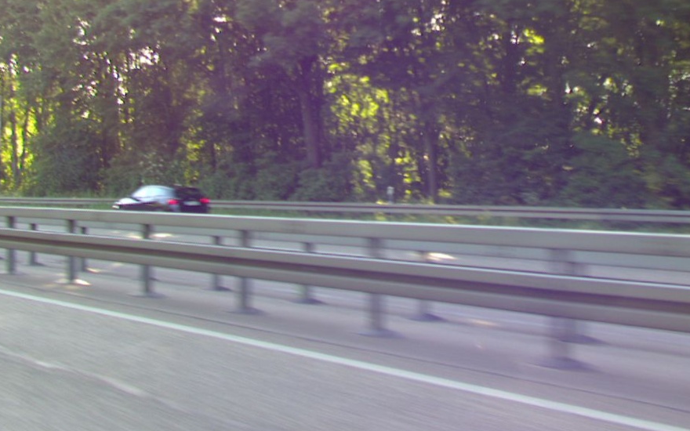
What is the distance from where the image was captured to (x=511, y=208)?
2738 centimetres

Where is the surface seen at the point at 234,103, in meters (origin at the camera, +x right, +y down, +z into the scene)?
(-4.98, -4.90, 35.26)

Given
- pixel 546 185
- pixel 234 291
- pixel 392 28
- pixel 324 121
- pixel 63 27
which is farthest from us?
pixel 63 27

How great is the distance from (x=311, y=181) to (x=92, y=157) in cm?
1848

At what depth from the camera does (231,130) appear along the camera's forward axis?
37.3m

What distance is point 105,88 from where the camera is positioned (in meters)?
43.3

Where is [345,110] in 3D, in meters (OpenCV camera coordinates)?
(0.02, -4.19, 31.97)

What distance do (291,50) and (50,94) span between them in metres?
23.0

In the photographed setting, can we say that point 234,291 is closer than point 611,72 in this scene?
Yes

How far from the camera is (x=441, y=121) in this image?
92.4 ft

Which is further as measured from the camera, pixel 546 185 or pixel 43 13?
pixel 43 13

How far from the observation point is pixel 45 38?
46.0 m

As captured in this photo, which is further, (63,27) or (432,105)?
(63,27)

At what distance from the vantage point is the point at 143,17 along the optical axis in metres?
31.1

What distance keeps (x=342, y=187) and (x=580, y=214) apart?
35.8 feet

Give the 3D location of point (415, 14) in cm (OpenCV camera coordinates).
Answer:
(235, -651, 2562)

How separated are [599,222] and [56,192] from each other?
36.2m

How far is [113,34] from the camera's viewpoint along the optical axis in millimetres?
34425

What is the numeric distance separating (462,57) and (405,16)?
2.76 metres

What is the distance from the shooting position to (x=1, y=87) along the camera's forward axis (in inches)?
2328

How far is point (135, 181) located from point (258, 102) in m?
10.2

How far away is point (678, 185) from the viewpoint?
24964mm

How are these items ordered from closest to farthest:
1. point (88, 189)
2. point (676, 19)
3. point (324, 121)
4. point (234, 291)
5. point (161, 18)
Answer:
point (234, 291) → point (676, 19) → point (161, 18) → point (324, 121) → point (88, 189)
